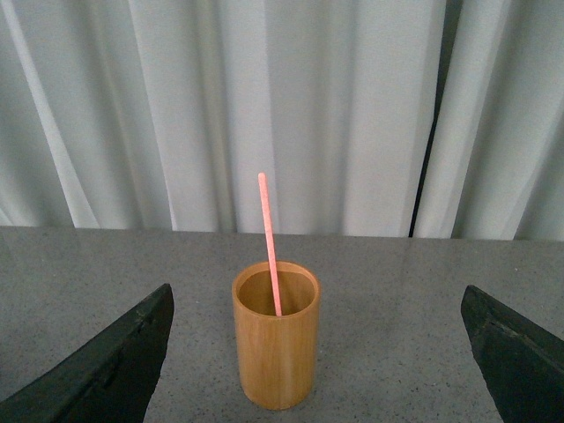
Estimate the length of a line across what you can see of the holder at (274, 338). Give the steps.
Actual size ≈ 7.5 cm
Edge pixels: (236, 335), (316, 335)
Size in pixels = 316 - 236 = 80 px
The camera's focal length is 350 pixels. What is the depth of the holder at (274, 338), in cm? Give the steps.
Distance from the camera = focal length × actual size / size in pixels = 350 × 7.5 / 80 = 32.8 cm
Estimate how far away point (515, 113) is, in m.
0.527
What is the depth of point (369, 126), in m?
0.537
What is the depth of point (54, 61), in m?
0.517
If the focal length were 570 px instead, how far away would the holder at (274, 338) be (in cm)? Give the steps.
Distance from the camera = focal length × actual size / size in pixels = 570 × 7.5 / 80 = 53.4 cm
